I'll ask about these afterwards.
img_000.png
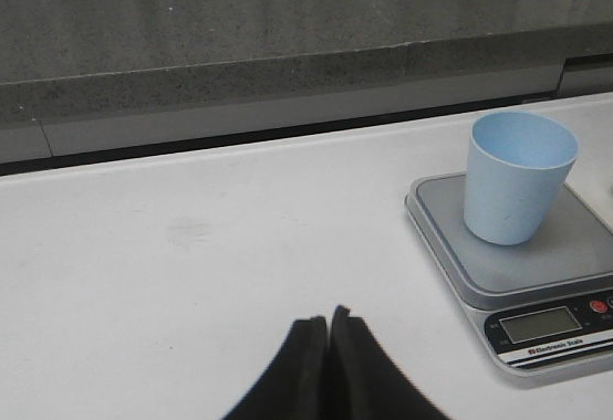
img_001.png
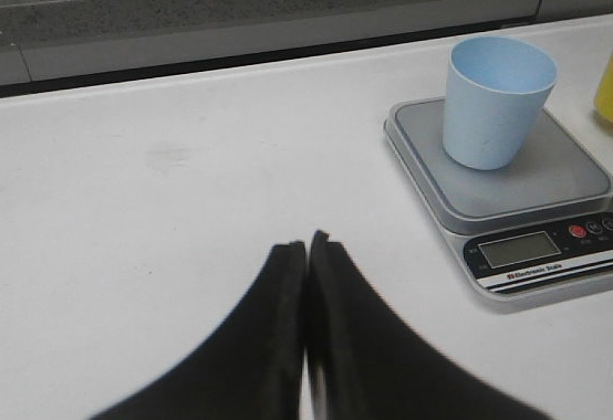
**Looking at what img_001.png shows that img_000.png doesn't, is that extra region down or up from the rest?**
Down

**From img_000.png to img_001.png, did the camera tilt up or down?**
Down

